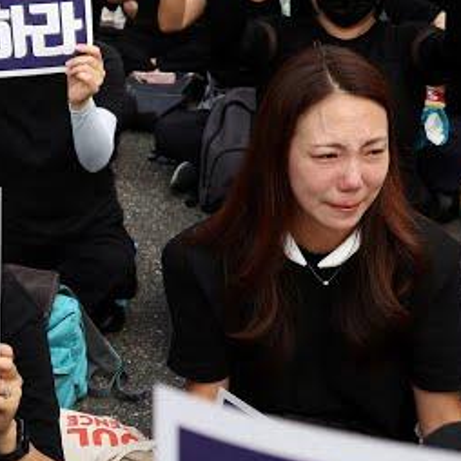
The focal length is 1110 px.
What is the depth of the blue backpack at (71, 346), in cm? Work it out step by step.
Edges: (58, 285), (76, 406)
True size: about 39.5 cm
Apparent size = sqrt((76 - 58)^2 + (406 - 285)^2) = 122 px
Depth = focal length * true size / apparent size = 1110 * 39.5 / 122 = 359.4 cm
